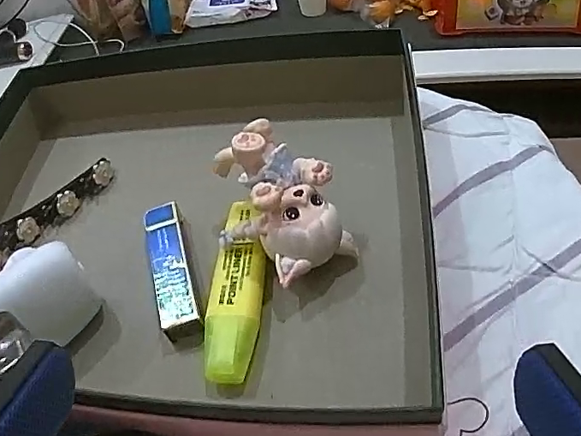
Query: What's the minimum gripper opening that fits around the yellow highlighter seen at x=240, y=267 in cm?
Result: Roughly 2.6cm
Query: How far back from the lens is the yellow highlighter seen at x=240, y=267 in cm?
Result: Roughly 26.4cm
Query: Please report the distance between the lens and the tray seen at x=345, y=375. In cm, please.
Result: Roughly 23.4cm
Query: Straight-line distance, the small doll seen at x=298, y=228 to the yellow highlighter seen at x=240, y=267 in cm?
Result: Roughly 3.8cm
